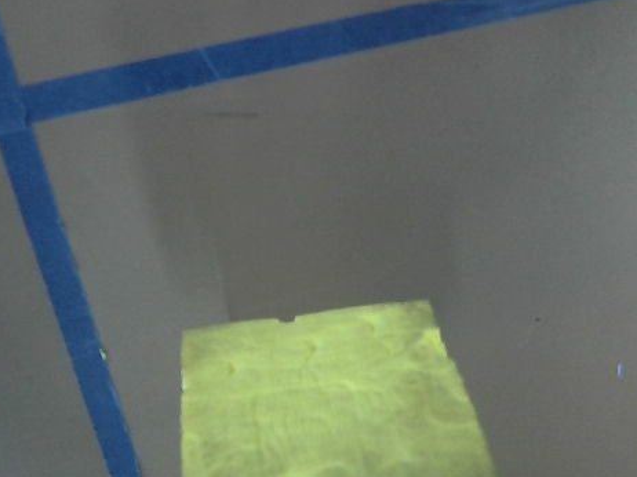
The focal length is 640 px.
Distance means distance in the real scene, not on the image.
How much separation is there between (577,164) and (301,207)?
94 millimetres

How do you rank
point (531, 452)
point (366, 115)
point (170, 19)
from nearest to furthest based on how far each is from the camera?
point (170, 19), point (366, 115), point (531, 452)

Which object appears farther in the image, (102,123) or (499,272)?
(499,272)

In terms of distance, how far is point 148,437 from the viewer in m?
0.207

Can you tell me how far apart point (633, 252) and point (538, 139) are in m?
0.060

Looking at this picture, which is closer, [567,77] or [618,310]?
[567,77]

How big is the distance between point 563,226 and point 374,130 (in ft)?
0.254

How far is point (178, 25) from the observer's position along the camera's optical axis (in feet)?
0.571

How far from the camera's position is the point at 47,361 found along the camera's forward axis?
0.191 meters

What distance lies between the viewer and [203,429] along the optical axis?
0.412 feet

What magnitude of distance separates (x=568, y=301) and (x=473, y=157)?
67 millimetres

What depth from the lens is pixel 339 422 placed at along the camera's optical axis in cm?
12.6

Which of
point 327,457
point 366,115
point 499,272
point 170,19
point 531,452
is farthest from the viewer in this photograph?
point 531,452

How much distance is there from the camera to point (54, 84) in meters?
0.170

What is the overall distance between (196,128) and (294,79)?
0.104 feet

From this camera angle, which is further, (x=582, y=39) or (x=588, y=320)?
(x=588, y=320)

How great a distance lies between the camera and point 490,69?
200mm

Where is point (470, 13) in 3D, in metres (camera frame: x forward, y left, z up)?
(0.194, -0.045, 0.067)

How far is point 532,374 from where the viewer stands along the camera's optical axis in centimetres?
23.9

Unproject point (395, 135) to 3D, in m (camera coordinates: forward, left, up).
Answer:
(0.199, -0.023, 0.032)

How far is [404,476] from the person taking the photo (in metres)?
0.119

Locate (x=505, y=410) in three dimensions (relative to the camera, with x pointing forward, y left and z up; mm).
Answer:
(241, -70, -64)
